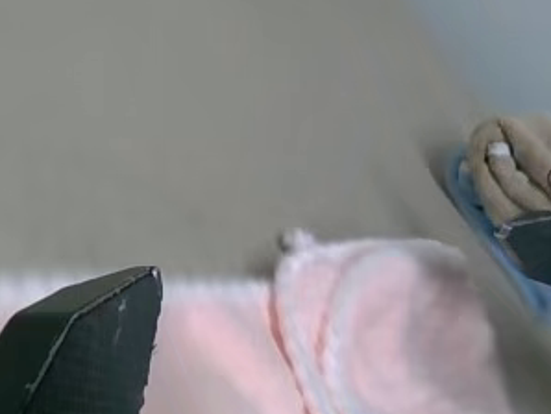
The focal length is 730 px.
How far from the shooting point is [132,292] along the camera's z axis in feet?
0.32

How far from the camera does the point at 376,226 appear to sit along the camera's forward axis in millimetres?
425

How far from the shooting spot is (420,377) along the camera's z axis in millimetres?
336

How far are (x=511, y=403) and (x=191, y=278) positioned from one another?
0.720 ft

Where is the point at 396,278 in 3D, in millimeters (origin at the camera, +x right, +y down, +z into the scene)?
(59, 35, 348)

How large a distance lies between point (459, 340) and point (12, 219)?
0.760ft

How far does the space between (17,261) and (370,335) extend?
161 mm

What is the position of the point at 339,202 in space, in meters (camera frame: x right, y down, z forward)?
(0.037, -0.003, 0.410)

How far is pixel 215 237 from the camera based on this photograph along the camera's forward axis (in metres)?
0.31

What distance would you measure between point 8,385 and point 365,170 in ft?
1.35

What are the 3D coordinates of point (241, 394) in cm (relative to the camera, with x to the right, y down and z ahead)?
(-1.1, 6.4, 24.9)

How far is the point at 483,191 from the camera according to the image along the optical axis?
54.2 cm

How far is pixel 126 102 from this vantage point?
32.6 centimetres

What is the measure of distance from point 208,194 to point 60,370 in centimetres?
25.2

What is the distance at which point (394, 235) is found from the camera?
43.7cm

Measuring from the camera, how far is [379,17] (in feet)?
2.47

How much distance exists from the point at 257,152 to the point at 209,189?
0.06m

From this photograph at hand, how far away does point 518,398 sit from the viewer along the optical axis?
16.10 inches
